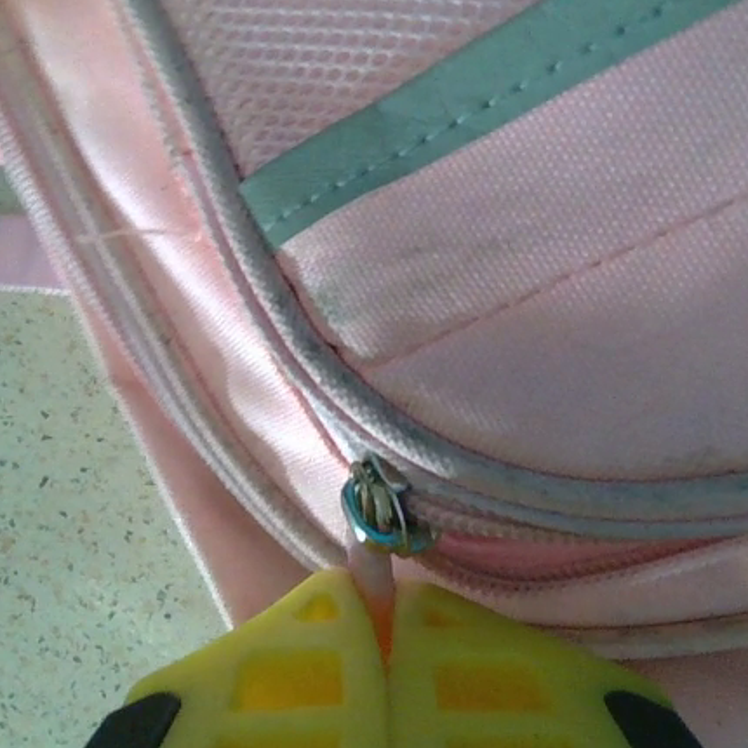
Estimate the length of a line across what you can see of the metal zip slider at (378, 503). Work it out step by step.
True size ≈ 1.4 cm
Edges: (356, 463), (406, 555)
Size in pixels = √((406 − 356)² + (555 − 463)²) = 105 px
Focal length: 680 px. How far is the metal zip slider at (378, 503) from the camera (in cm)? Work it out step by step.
Depth = focal length × true size / size in pixels = 680 × 1.4 / 105 = 9.1 cm
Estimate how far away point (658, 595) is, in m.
0.09
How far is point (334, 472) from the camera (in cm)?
9.8
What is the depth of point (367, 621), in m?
0.08
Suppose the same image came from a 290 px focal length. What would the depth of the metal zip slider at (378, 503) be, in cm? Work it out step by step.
Depth = focal length × true size / size in pixels = 290 × 1.4 / 105 = 3.9 cm
